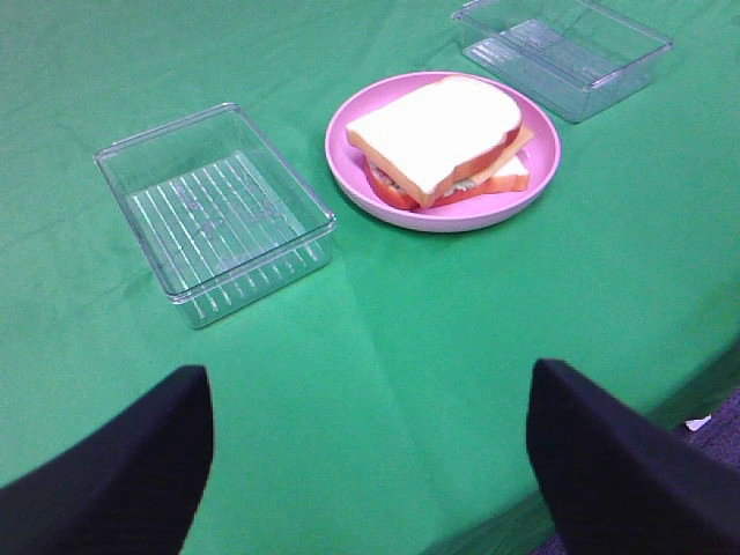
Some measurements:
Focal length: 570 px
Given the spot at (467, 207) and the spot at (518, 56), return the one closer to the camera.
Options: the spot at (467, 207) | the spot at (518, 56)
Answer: the spot at (467, 207)
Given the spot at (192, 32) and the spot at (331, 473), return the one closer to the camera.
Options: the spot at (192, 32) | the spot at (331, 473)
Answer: the spot at (331, 473)
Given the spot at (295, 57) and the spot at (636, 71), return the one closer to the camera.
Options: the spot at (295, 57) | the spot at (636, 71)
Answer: the spot at (636, 71)
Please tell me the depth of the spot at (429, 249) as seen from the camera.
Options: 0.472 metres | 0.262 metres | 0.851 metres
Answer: 0.472 metres
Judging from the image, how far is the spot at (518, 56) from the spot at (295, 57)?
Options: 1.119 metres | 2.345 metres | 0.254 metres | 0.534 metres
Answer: 0.254 metres
